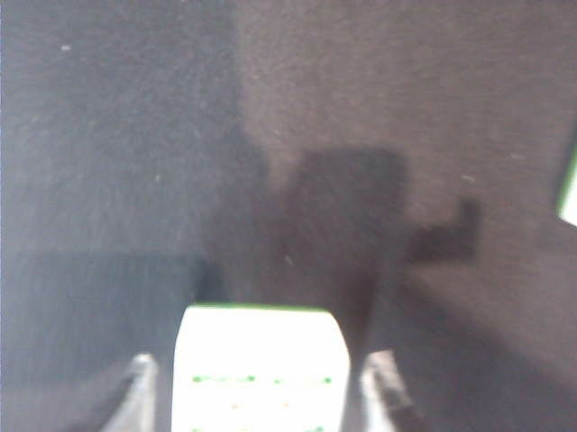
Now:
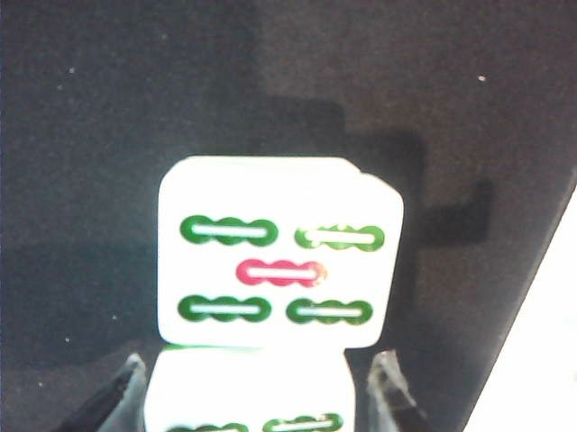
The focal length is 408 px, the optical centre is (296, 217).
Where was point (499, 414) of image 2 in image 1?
out of view
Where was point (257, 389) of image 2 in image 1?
out of view
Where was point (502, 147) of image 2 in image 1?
out of view
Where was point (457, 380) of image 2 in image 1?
out of view
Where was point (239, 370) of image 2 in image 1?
out of view
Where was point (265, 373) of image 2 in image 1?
out of view
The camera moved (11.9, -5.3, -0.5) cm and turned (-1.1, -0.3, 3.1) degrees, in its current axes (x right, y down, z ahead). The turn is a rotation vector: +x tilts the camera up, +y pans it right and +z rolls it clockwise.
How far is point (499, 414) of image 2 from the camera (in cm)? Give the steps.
Match in image 1: out of view, so can't triangulate
Depth ≈ 16.4 cm
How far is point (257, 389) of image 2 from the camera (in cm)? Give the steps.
Match in image 1: out of view, so can't triangulate
Depth ≈ 8.9 cm
